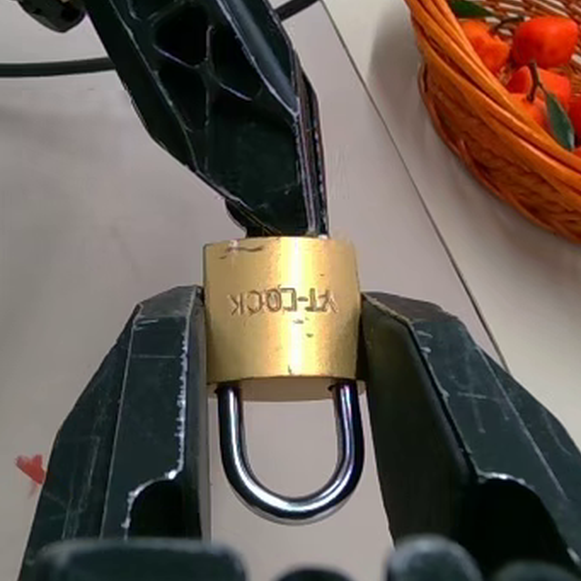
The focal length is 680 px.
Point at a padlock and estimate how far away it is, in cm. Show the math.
Location: (283, 297)
Edges: (282, 237), (285, 522)
Size in pixels = √((285 - 282)² + (522 - 237)²) = 285 px
True size ≈ 4.0 cm
Distance from the camera = focal length × true size / size in pixels = 680 × 4.0 / 285 = 9.5 cm
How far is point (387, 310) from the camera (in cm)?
9.3
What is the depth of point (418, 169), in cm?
36.2
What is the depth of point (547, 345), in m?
0.331
